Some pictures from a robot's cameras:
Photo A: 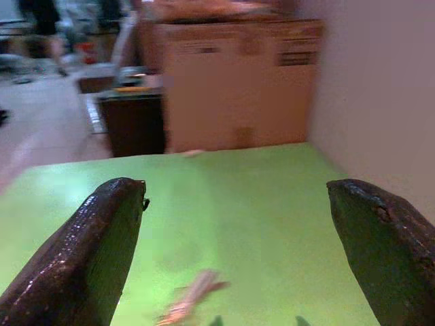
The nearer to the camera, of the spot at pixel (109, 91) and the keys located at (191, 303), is the keys located at (191, 303).
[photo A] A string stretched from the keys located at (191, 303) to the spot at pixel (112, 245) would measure 24.7 cm.
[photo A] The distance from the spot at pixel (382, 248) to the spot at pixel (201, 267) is 29.3 cm.
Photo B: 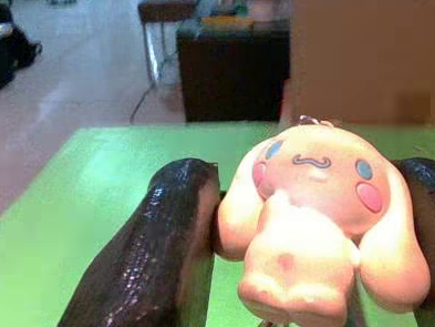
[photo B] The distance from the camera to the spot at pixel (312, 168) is 8.5 cm.
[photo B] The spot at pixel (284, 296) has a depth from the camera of 7.7 cm.
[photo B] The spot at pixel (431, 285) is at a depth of 7.5 cm.
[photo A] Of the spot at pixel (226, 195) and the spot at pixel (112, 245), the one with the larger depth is the spot at pixel (226, 195).
